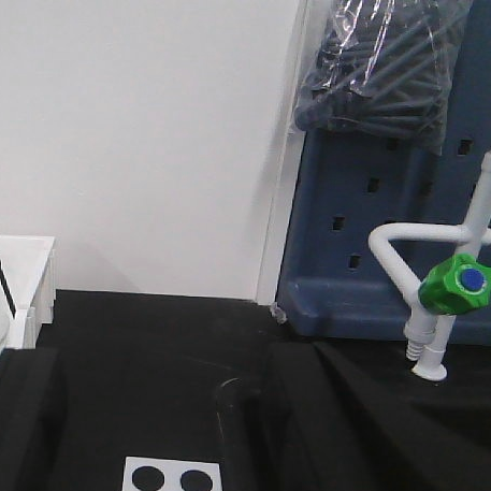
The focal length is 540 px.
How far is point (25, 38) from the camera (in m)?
0.636
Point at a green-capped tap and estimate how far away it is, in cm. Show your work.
Position in the image: (457, 287)
Opposite edges: (443, 314), (475, 260)
Size in the image = sqrt((475 - 443)**2 + (314 - 260)**2) = 63 px
Physical size ~ 4.6 cm
Distance = focal length * physical size / size in the image = 540 * 4.6 / 63 = 39.4 cm
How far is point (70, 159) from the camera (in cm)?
70.0
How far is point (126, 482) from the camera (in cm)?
37.3
